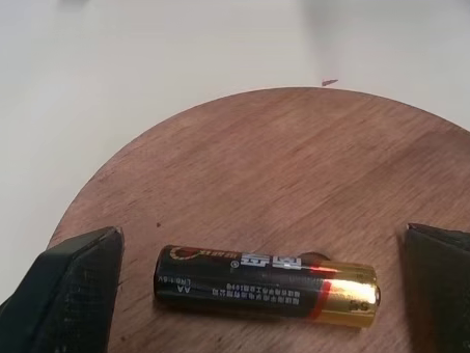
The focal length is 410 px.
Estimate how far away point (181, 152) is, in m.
0.12
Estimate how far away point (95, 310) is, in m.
0.08
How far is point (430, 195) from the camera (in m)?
0.11
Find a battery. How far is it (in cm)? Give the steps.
Pixel: (267, 284)
Endpoints: (154, 270), (379, 294)
Size in pixels = √((379 - 154)² + (294 - 270)²) = 226 px
Physical size ≈ 4.8 cm
Depth = focal length · physical size / size in pixels = 410 · 4.8 / 226 = 8.7 cm
